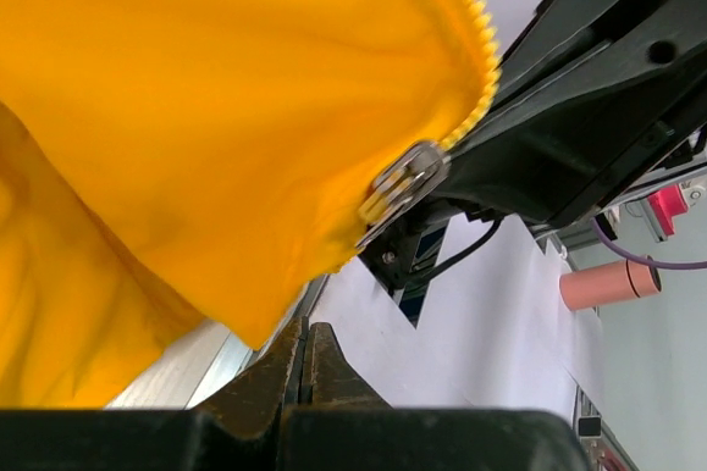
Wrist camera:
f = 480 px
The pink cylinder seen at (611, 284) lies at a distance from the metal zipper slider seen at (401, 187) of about 30 inches.
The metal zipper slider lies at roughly 5 inches from the camera.
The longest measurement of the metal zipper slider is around 1 inch.
